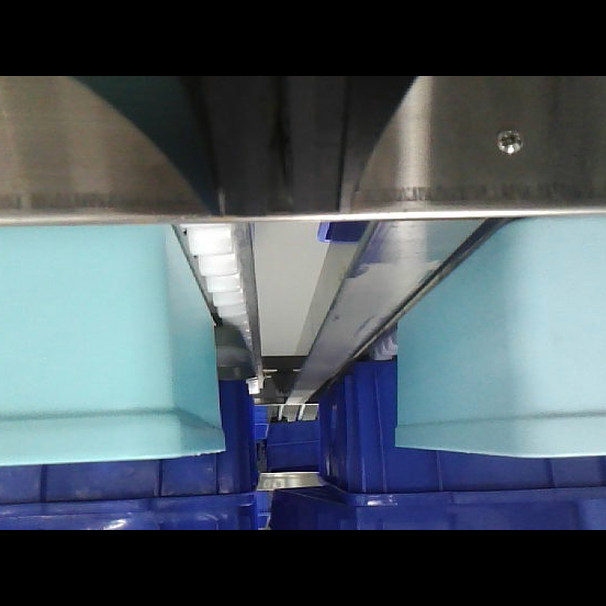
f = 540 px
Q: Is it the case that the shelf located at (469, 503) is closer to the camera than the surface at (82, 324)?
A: No.
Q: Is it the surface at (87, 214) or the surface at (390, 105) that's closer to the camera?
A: The surface at (390, 105).
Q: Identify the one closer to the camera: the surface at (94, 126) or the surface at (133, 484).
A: The surface at (94, 126).
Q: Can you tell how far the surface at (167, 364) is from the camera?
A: 24.5 cm.
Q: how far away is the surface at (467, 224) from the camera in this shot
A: 26.0 cm.
